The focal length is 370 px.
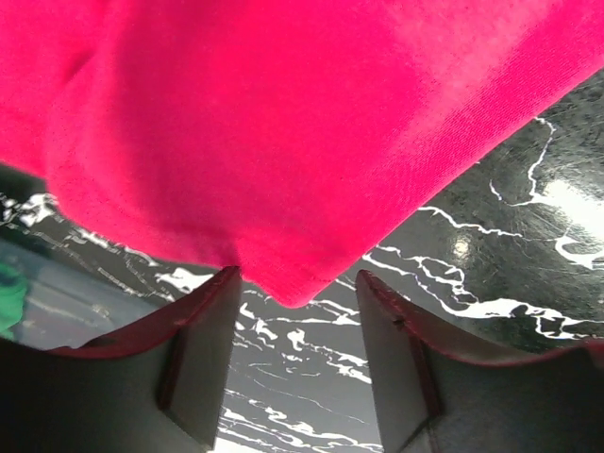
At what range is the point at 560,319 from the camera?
0.557 ft

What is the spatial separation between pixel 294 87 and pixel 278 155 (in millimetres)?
22

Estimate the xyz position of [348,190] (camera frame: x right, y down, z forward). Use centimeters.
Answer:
(1.5, -1.3, 12.3)

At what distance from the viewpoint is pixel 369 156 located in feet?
0.37

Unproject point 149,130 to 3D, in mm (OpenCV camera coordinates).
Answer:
(-47, -31, 113)

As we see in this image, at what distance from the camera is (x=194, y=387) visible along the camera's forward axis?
8.8cm

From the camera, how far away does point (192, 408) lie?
0.286ft

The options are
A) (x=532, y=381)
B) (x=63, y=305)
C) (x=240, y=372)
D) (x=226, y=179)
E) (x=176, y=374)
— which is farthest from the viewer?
(x=240, y=372)

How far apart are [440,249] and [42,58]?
0.493 feet

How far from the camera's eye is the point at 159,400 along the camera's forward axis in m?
0.07

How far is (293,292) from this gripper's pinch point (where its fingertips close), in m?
0.01

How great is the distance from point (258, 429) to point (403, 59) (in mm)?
344

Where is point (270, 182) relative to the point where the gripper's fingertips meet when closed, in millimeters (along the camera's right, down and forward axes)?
(-9, -35, -25)

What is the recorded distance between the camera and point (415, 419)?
0.07 metres

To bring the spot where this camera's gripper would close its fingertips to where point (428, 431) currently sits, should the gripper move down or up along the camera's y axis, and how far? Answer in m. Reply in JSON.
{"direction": "down", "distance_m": 0.018}

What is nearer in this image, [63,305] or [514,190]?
[514,190]

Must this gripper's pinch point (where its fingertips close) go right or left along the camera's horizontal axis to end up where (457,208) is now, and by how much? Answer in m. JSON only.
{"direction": "right", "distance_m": 0.058}

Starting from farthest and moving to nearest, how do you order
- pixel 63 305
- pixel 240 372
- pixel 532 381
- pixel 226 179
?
pixel 240 372, pixel 63 305, pixel 226 179, pixel 532 381

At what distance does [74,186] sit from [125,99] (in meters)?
0.04

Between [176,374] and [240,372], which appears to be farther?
[240,372]

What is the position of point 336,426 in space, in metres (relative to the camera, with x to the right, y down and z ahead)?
(0.028, 0.164, 0.306)

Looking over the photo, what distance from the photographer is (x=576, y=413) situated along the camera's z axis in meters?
0.04

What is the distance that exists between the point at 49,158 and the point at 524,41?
5.71 inches

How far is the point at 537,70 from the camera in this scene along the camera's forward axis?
9.3 centimetres

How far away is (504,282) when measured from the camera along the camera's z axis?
0.517ft

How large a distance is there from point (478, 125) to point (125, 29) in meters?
0.10

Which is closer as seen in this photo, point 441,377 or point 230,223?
point 441,377
